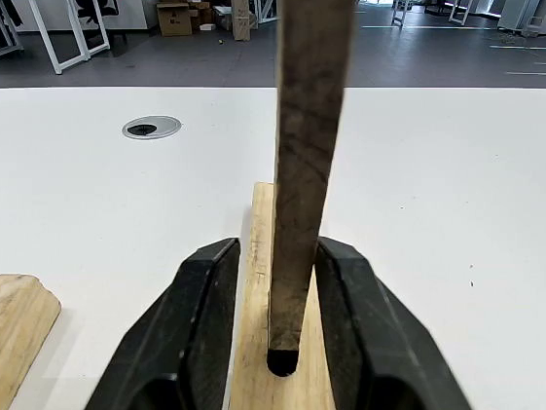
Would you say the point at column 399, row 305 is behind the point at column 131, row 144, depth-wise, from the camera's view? No.
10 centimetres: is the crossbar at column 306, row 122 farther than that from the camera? No.
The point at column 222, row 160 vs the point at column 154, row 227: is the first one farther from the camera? Yes.
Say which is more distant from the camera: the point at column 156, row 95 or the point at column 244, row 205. The point at column 156, row 95.
